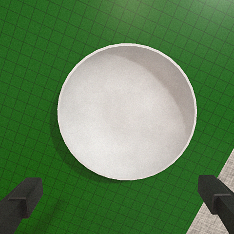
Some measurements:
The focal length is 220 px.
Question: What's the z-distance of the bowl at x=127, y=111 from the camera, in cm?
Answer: roughly 34.8 centimetres

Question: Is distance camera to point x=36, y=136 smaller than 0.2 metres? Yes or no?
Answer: no

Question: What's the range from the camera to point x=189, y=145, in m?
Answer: roughly 0.359 metres

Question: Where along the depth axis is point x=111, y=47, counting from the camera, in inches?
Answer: roughly 11.3 inches

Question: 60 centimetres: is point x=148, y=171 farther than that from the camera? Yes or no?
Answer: no

